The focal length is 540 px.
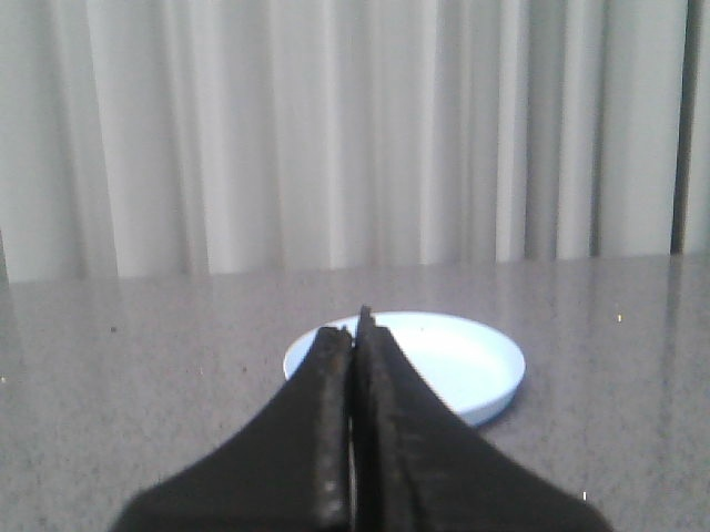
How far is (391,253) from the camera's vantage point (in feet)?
2.58

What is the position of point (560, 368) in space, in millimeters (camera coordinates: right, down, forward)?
(164, 102, 438)

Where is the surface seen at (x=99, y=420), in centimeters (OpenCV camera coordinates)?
(-18.1, 12.7, 38.7)

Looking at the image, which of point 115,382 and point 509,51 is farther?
point 509,51

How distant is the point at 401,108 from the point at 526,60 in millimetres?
177

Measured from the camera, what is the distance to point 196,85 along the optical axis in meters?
0.72

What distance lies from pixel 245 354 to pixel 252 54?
42.3cm

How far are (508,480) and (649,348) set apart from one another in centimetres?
46.6

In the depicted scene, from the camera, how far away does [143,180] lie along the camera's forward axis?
752 millimetres

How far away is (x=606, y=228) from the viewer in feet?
2.61

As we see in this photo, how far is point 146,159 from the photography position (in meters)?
0.75

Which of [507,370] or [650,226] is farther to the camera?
[650,226]

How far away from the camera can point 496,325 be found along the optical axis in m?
0.54

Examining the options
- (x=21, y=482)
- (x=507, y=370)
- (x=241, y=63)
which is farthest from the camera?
(x=241, y=63)

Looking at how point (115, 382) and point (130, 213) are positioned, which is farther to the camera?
point (130, 213)

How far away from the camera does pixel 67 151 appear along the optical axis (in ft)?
2.48

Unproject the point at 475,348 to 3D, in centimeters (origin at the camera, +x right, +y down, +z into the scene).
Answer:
(10.2, 9.1, 46.4)

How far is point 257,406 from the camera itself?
397mm

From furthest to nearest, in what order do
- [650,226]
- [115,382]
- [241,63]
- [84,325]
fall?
1. [650,226]
2. [241,63]
3. [84,325]
4. [115,382]

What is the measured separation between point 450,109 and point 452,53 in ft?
0.24

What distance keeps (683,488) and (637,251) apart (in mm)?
559

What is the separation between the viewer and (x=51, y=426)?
0.38 meters

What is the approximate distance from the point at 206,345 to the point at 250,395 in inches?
4.65
